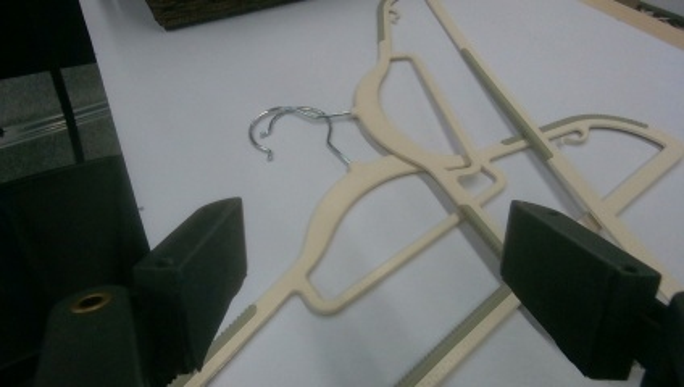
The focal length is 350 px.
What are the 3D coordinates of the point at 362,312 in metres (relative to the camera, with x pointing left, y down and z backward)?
(-0.011, 0.062, -0.183)

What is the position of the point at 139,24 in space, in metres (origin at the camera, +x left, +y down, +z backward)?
(0.204, -0.170, -0.351)

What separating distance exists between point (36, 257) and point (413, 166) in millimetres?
293

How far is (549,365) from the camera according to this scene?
0.17 metres

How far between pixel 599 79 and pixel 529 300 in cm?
32.2

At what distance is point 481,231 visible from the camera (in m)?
0.21

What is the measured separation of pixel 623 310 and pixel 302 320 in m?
0.14

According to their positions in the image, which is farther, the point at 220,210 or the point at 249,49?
the point at 249,49

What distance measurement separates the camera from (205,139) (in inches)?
10.14

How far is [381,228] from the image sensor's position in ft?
0.70

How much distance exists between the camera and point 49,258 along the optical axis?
0.881 ft

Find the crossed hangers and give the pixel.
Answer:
[379,89]

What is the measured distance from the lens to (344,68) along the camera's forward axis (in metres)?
0.31

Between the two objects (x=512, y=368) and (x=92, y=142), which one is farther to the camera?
(x=92, y=142)

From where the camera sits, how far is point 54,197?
31.5cm

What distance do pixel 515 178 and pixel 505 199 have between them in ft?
0.07

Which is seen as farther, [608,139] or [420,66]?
[420,66]

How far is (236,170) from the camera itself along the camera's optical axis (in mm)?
240
